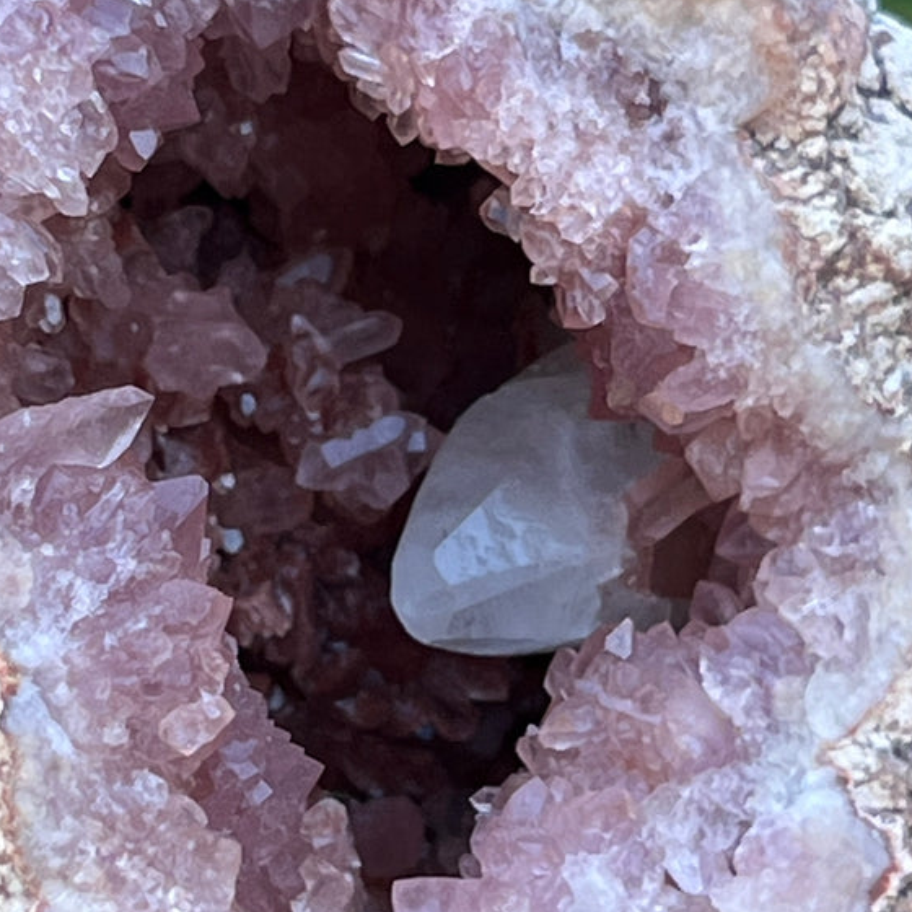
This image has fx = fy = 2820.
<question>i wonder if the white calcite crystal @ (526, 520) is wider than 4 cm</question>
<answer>no</answer>
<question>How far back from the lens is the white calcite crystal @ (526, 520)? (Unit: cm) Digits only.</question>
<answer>15.6</answer>
